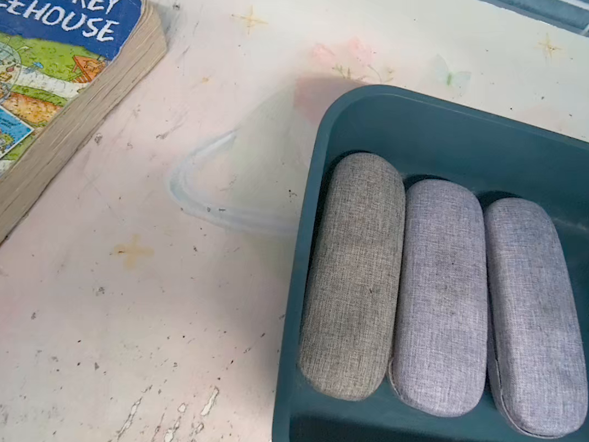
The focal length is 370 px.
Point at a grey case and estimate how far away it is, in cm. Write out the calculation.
Position in the image: (351, 280)
Edge pixels: (339, 398), (368, 152)
Apparent span = sqrt((368 - 339)^2 + (398 - 152)^2) = 248 px
True span: about 15.7 cm
Depth = focal length * true span / apparent span = 370 * 15.7 / 248 = 23.4 cm
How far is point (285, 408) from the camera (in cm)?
17.0
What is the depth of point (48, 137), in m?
0.226
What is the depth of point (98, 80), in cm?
24.3
